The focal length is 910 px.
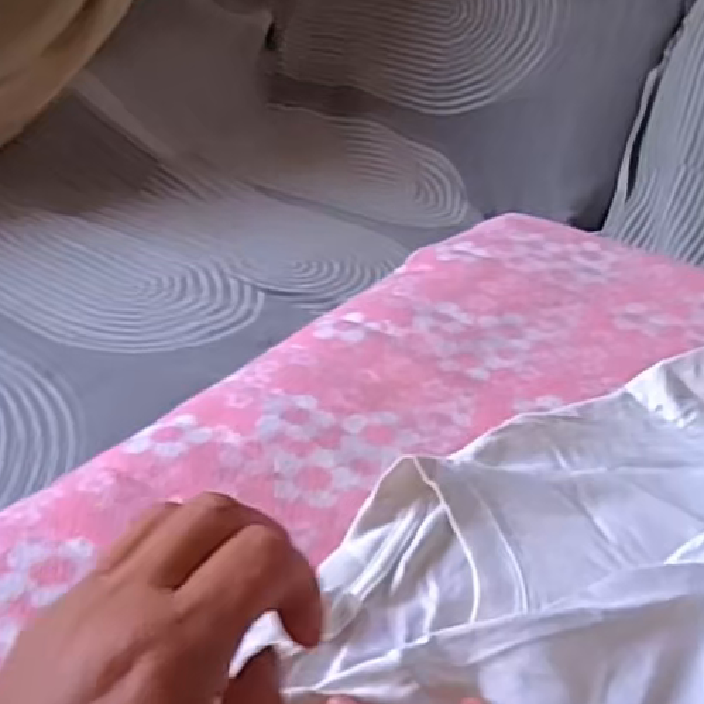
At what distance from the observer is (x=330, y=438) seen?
0.492m

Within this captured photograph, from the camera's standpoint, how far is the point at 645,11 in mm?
1613

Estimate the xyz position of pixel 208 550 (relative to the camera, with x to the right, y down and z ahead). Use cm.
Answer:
(-4.0, 5.6, 25.5)

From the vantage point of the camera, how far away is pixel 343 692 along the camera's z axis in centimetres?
34.2

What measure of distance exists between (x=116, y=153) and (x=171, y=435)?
1.096 m

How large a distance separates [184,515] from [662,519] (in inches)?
11.00

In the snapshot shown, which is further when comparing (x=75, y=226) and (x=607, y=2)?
(x=607, y=2)

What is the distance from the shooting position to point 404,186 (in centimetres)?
163.5

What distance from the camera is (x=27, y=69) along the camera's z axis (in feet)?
5.102

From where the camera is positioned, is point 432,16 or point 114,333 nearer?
point 114,333

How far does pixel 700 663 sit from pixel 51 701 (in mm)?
262

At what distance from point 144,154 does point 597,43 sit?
0.804 m

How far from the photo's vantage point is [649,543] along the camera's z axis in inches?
17.31

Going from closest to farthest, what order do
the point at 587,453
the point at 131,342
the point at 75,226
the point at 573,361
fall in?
1. the point at 587,453
2. the point at 573,361
3. the point at 131,342
4. the point at 75,226

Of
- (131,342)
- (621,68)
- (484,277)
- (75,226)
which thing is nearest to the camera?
(484,277)

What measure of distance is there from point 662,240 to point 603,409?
1003mm

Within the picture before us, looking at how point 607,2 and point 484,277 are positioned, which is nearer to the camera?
point 484,277

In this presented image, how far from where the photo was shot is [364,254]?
1262mm

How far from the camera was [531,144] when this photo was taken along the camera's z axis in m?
1.590

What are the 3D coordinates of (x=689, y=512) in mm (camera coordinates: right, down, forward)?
(172, 82, 457)

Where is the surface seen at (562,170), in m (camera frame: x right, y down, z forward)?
(0.364, -0.315, 1.560)

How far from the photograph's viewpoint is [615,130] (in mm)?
1552

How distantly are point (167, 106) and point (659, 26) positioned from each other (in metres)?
0.916
